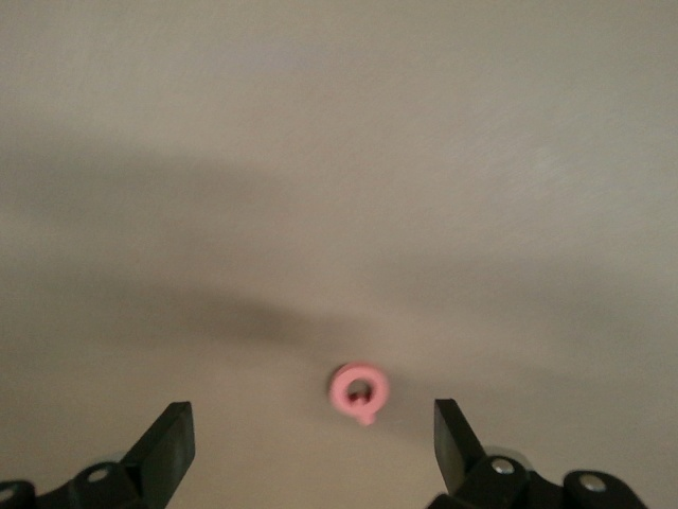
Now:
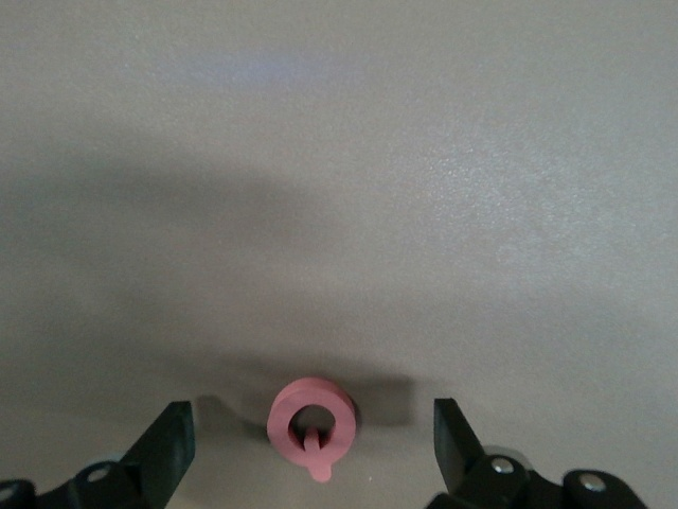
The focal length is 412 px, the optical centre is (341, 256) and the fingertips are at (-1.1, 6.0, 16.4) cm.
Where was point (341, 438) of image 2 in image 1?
[379, 396]
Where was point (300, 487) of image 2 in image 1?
[347, 427]
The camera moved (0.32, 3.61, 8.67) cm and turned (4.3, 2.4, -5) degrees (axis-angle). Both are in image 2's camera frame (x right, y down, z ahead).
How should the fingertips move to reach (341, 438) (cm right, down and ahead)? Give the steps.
Match in image 1: (379, 396)
Lens distortion: small
With the camera's turn undone = (379, 396) rotated by (-4.3, -2.4, 5) degrees = (348, 433)
Parallax in x = 348 - 341 = 7 px, too small to triangulate
Depth ≈ 15.2 cm
Right of the camera = (x - centre x) * depth / focal length = (341 - 341) * 15.2 / 412 = 0.0 cm
Down from the camera = (y - centre y) * depth / focal length = (438 - 256) * 15.2 / 412 = 6.7 cm
From the fingertips = (right, down, depth) - fingertips = (0.0, 6.7, 15.2) - (-1.1, 6.0, 16.4) = (1.1, 0.7, -1.2) cm
Between the fingers? yes
